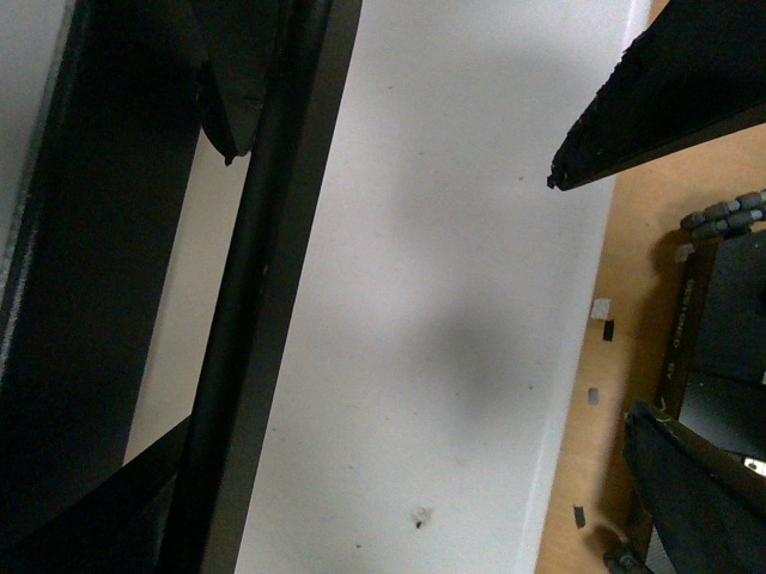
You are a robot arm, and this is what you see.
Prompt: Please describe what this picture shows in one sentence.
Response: A tilted close-up shows a scuffed white surface crossed by a dark bar, with black gripper parts at the edges and an orange-brown surface holding dark equipment on the right.

Prompt: How far apart are the jaw tips and the point at 455,359?
Response: 12.8 centimetres.

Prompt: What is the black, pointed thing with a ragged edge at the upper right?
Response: It looks like one of the gripper's fingers.

